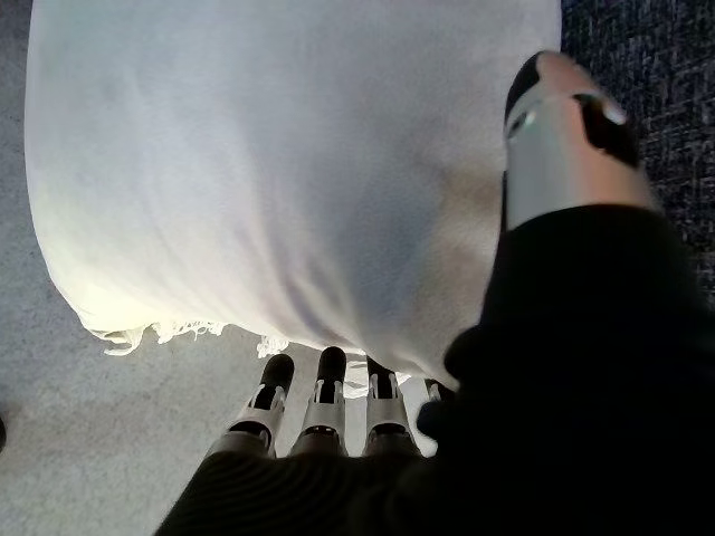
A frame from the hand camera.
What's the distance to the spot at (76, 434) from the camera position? That's 31.4 centimeters.
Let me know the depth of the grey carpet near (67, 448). I'd say 31.0 centimeters.
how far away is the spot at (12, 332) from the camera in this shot I'd say 29.5 centimeters.
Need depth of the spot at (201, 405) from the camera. The depth is 35.9 centimeters.
